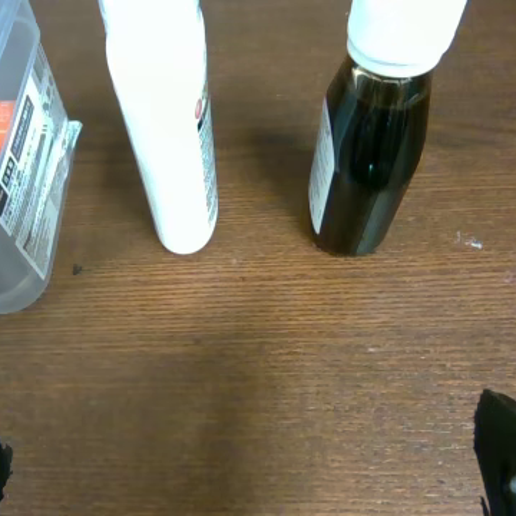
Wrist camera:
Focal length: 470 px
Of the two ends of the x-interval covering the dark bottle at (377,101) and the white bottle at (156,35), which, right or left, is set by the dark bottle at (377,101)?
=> Right
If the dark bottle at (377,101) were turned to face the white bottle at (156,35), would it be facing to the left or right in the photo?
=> Left
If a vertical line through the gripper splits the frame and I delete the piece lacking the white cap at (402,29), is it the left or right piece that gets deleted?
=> Left
